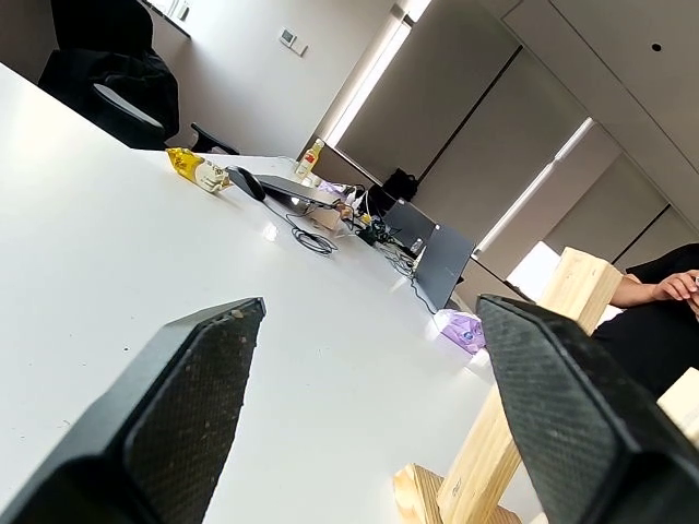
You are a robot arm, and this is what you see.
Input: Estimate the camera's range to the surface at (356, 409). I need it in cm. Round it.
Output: Around 33 centimetres.
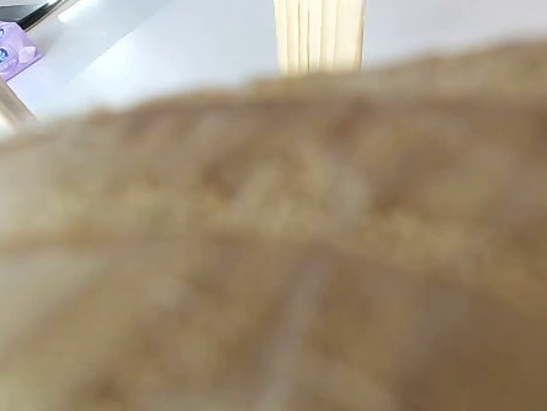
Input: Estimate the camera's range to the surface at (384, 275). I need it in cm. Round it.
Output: Around 9 centimetres.
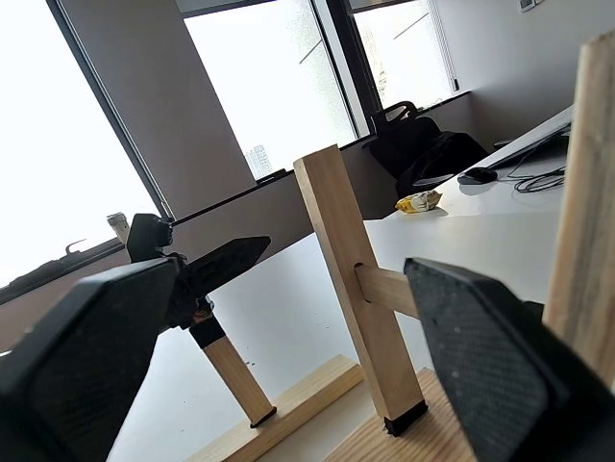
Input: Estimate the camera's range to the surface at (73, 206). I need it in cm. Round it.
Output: Around 136 centimetres.
